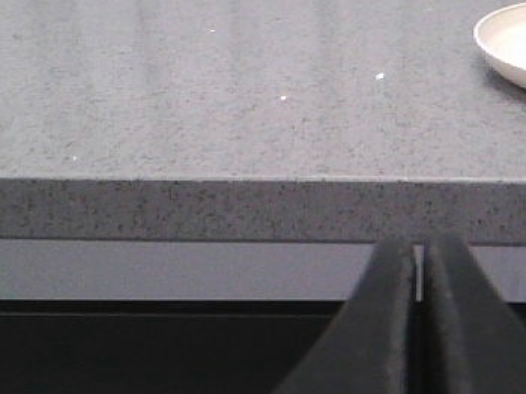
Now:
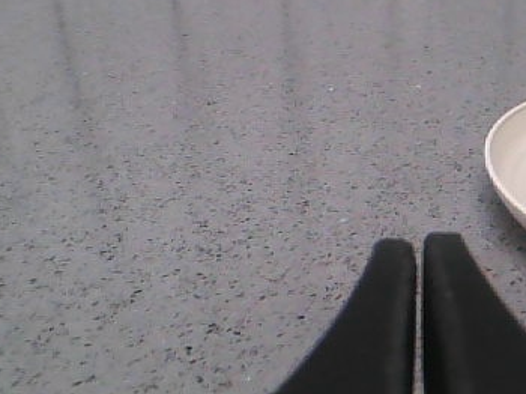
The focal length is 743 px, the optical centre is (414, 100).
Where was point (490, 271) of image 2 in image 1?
[475, 97]
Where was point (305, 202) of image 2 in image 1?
[353, 68]
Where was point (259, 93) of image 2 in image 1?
[311, 14]
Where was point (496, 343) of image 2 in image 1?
on the gripper
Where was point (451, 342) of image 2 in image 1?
on the gripper
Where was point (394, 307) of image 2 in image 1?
on the gripper
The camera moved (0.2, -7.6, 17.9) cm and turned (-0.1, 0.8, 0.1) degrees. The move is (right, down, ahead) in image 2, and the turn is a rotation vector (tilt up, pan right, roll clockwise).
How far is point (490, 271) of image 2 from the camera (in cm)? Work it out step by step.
In image 1: (475, 97)
Lens distortion: small
Corrected for the turn = (475, 97) rotated by (0.1, -0.8, -0.1) degrees = (465, 96)
Shift in y = 96 - 271 = -175 px
Pixels from centre = 96 - 100 = -4 px
Depth = (focal length · move down - pixels from centre · move ahead) / shift = (743 · (-7.6) - (-4) · 17.9) / (-175) = (-5646.8 - (-71.6)) / (-175) = -5575.2 / (-175) = 31.9 cm
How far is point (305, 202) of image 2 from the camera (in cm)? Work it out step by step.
In image 1: (353, 68)
Lens distortion: small
Corrected for the turn = (353, 68) rotated by (0.1, -0.8, -0.1) degrees = (342, 67)
Shift in y = 67 - 202 = -135 px
Pixels from centre = 67 - 100 = -33 px
Depth = (focal length · move down - pixels from centre · move ahead) / shift = (743 · (-7.6) - (-33) · 17.9) / (-135) = (-5646.8 - (-590.7)) / (-135) = -5056.1 / (-135) = 37.5 cm
